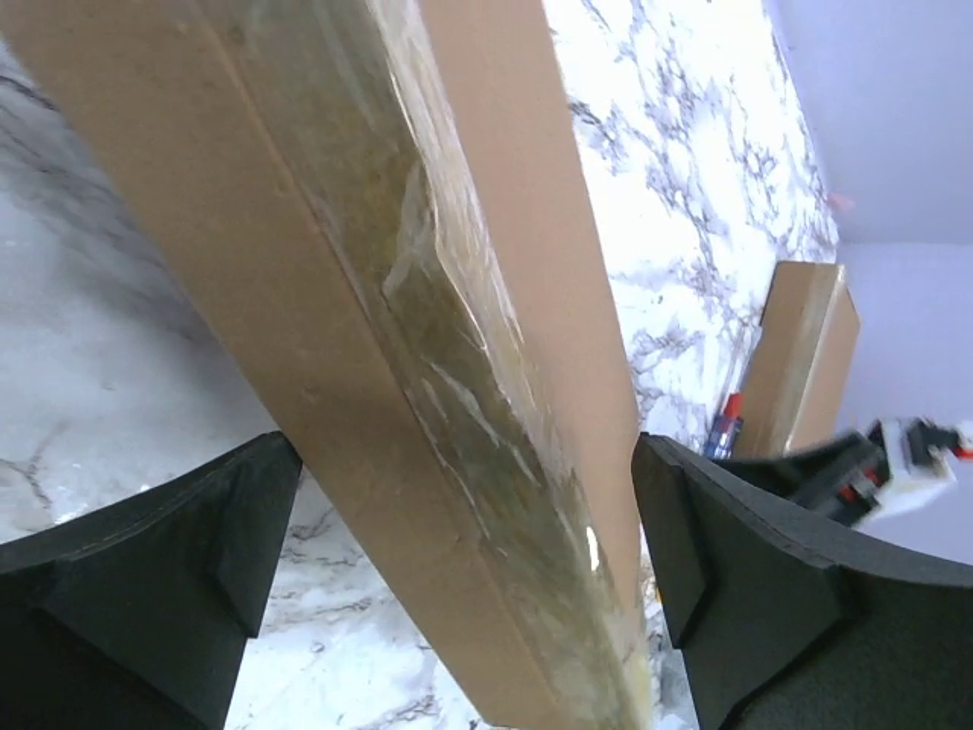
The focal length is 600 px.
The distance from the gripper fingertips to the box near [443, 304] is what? I estimate 4.7 cm.
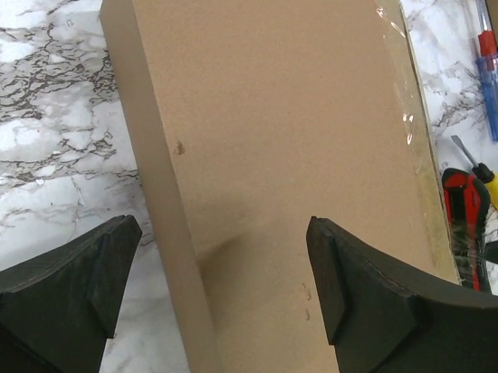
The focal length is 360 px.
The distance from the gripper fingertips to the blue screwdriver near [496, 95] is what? I estimate 38.8 cm.
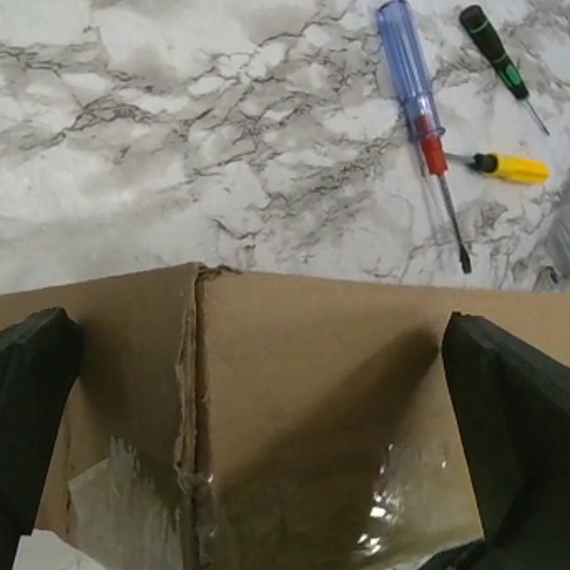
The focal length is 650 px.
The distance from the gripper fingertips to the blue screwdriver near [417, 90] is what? I estimate 33.2 cm.
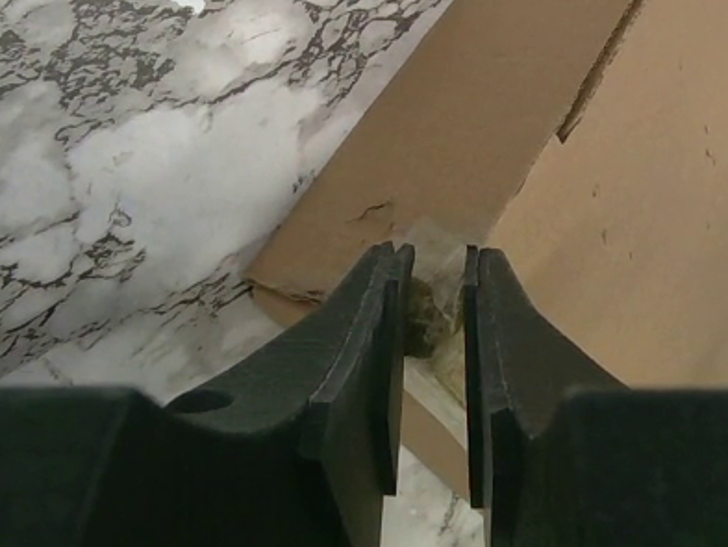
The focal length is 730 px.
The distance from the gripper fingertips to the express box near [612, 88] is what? I estimate 7.2 cm.
